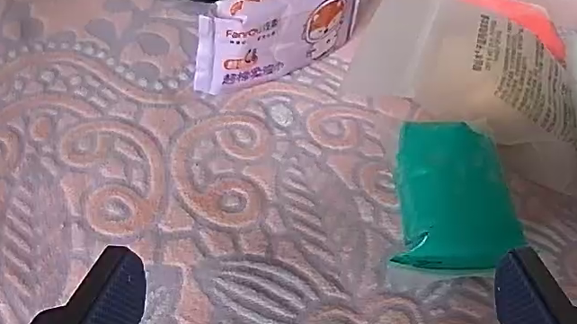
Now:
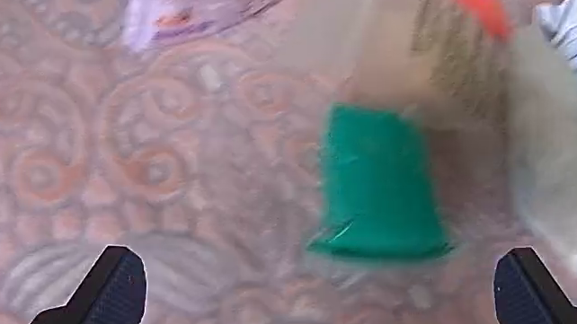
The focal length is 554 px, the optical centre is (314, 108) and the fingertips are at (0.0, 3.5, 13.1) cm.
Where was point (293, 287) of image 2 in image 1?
[376, 305]
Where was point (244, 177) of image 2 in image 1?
[320, 204]
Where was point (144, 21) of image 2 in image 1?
[211, 65]
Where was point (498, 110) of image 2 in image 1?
[565, 122]
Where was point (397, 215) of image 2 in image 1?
[475, 224]
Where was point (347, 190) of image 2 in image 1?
[420, 202]
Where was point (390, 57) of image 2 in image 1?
[453, 77]
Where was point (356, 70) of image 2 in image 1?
[420, 91]
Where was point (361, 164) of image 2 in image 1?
[432, 176]
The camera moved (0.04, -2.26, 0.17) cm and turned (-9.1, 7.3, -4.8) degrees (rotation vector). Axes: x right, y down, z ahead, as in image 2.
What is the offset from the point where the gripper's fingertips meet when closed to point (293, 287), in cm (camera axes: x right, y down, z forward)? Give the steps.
Same point in image 1: (376, 305)
Lens distortion: small
Corrected for the turn = (376, 305) rotated by (9.1, -7.3, 4.8) degrees = (292, 211)
Parallax in y = 211 - 287 = -76 px
Pixels from centre = 211 - 108 = 103 px
Depth = (focal length × move down - pixels from centre × move ahead) / parallax = (554 × (-2.26) - 103 × 0.17) / (-76) = (-1252.04 - 17.51) / (-76) = -1269.55 / (-76) = 16.7 cm
Right of the camera ≈ -0.6 cm
Down from the camera ≈ 5.6 cm
Offset = (right, down, depth) - fingertips = (-0.6, 5.6, 16.7) - (0.0, 3.5, 13.1) = (-0.6, 2.1, 3.6) cm
Between the fingers? no
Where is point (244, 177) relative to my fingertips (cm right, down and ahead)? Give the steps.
Same point in image 1: (320, 204)
Lens distortion: small
Corrected for the turn = (320, 204) rotated by (9.1, -7.3, 4.8) degrees = (245, 113)
Parallax in y = 113 - 177 = -64 px
Pixels from centre = 113 - 108 = 5 px
Depth = (focal length × move down - pixels from centre × move ahead) / parallax = (554 × (-2.26) - 5 × 0.17) / (-64) = (-1252.04 - 0.85) / (-64) = -1252.89 / (-64) = 19.6 cm
Right of the camera = (x - centre x) × depth / focal length = (244 - 314) × 19.6 / 554 = -2.5 cm
Down from the camera = (y - centre y) × depth / focal length = (177 - 108) × 19.6 / 554 = 2.4 cm
Offset = (right, down, depth) - fingertips = (-2.5, 2.4, 19.6) - (0.0, 3.5, 13.1) = (-2.5, -1.1, 6.5) cm
Between the fingers? no
